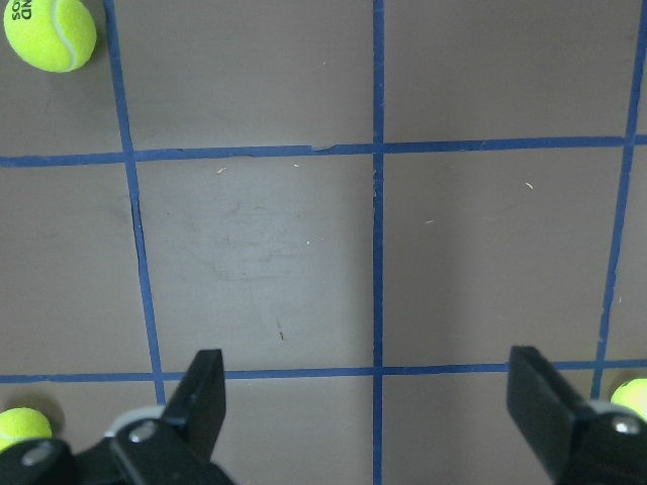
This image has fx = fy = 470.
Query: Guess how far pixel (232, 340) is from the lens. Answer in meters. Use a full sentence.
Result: Measured from the camera, pixel (232, 340) is 0.503 m away.
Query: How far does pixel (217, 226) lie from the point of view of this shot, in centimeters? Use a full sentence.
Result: The z-distance from the camera to pixel (217, 226) is 47.1 cm.
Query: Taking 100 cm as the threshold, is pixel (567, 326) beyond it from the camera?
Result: No
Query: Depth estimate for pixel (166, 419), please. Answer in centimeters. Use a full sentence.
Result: Measured from the camera, pixel (166, 419) is 10.8 cm away.
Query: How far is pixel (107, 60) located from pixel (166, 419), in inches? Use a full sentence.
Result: A straight line from pixel (107, 60) to pixel (166, 419) would be 16.4 in long.
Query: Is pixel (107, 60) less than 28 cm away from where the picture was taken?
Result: No
